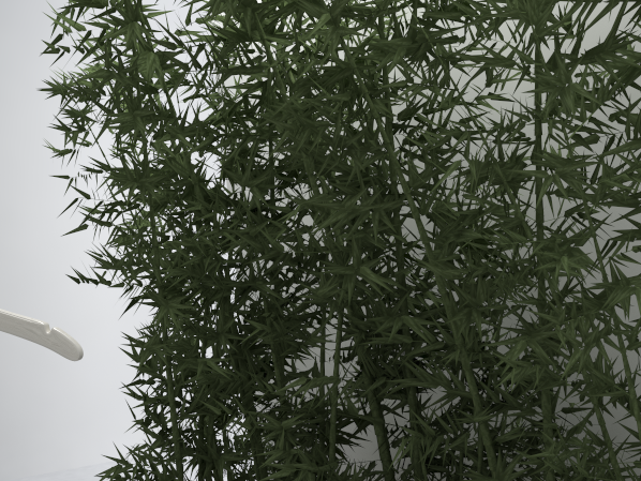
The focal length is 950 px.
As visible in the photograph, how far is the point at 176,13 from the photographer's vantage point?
30.3 ft

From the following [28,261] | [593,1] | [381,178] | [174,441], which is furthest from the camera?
[28,261]

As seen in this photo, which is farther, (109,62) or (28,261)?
(28,261)

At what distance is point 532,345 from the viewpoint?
7.89ft

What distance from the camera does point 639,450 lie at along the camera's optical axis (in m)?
2.26

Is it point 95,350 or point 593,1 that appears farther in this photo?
point 95,350

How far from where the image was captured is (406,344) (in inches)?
115

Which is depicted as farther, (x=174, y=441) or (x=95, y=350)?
(x=95, y=350)

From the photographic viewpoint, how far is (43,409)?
26.9 ft

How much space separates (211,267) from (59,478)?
4.89 metres

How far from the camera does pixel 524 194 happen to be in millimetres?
3402

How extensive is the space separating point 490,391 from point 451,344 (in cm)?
18

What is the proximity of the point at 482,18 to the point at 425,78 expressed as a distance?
47cm

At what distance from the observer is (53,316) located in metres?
8.34

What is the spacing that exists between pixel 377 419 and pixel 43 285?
5.77 meters

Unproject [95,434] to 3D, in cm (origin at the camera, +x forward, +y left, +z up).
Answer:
(842, 204, -176)

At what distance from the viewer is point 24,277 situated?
8.24 meters

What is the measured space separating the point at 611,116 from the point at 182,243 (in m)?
1.63

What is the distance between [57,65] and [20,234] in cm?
158

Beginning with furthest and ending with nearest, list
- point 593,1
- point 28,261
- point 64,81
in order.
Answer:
point 28,261, point 64,81, point 593,1

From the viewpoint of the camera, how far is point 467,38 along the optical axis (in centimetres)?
362

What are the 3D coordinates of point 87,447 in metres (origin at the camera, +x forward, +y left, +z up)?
(8.37, 2.10, -1.87)

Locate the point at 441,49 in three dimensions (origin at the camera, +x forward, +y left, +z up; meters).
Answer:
(2.60, -0.32, 0.50)
